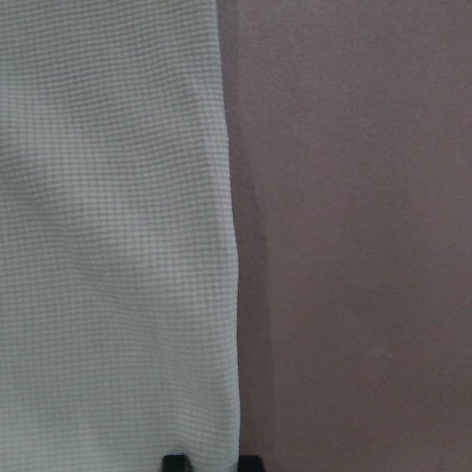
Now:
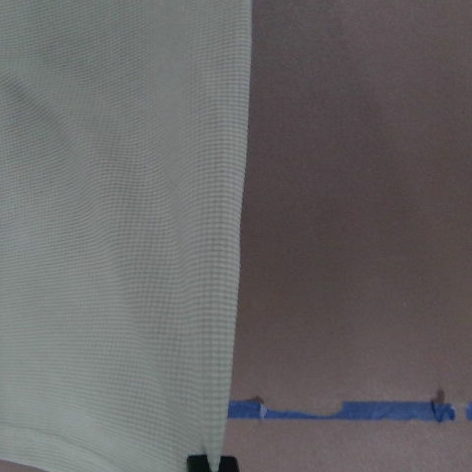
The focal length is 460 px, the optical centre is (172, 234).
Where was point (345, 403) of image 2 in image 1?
out of view
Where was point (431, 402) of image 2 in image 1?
out of view
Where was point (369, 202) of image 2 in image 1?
[340, 198]
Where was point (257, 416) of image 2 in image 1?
out of view
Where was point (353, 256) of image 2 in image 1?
[313, 280]
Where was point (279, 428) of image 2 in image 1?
out of view
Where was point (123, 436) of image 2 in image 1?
out of view
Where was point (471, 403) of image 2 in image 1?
out of view
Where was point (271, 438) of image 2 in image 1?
out of view
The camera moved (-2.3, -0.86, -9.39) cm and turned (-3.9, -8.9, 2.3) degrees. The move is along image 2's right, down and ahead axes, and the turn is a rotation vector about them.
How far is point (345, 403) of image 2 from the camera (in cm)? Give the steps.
In image 1: out of view, so can't triangulate
Estimated depth ≈ 24.3 cm
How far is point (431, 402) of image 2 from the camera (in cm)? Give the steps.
In image 1: out of view, so can't triangulate
Estimated depth ≈ 23.4 cm
